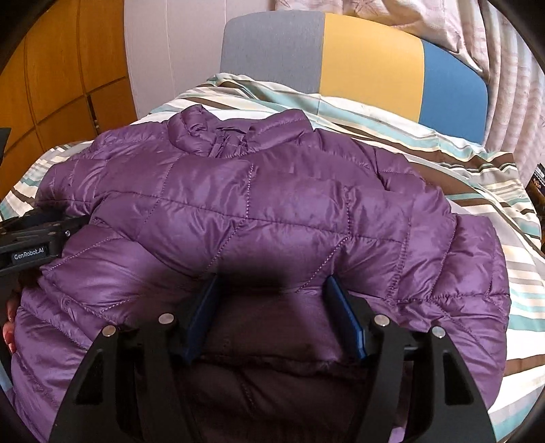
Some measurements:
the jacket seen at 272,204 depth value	4.2 inches
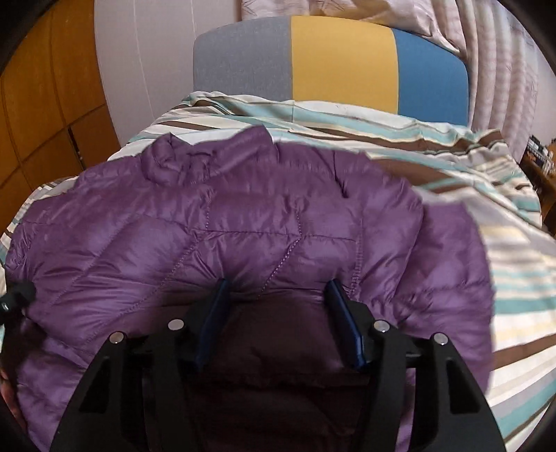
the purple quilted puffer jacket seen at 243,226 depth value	4.9 inches
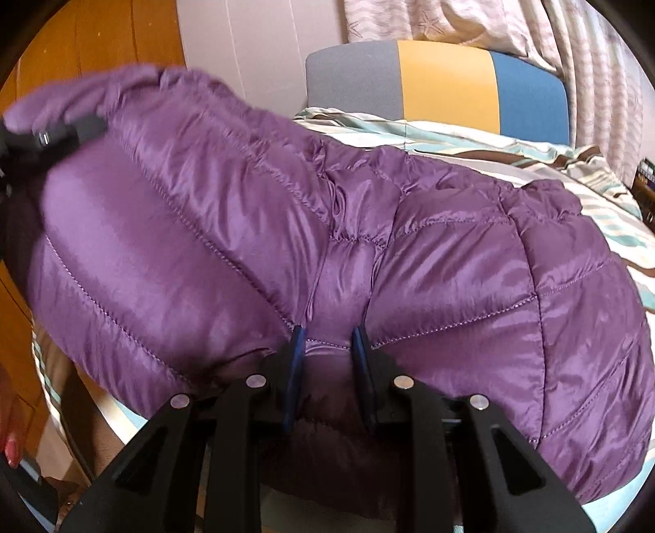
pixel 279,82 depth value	42.5 inches
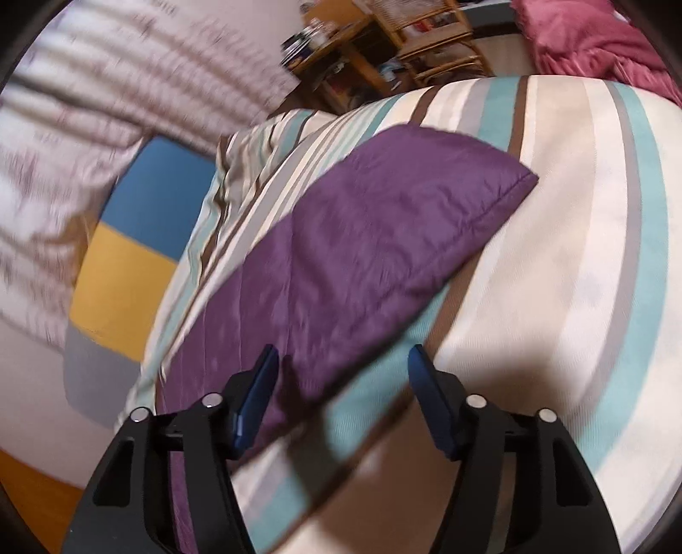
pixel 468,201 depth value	4.5 inches
